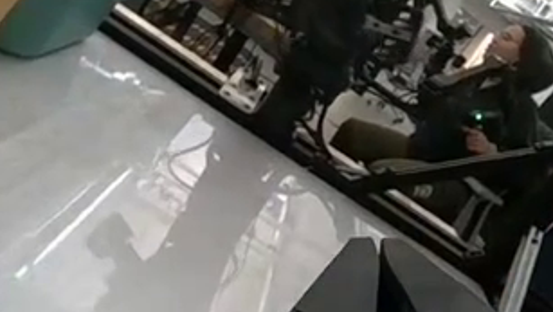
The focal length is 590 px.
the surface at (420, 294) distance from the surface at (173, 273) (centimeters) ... 34.6
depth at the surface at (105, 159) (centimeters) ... 48.3
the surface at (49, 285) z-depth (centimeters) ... 33.2
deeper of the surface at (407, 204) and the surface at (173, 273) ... surface at (407, 204)
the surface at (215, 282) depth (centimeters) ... 42.7
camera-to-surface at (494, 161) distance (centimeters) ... 73.5
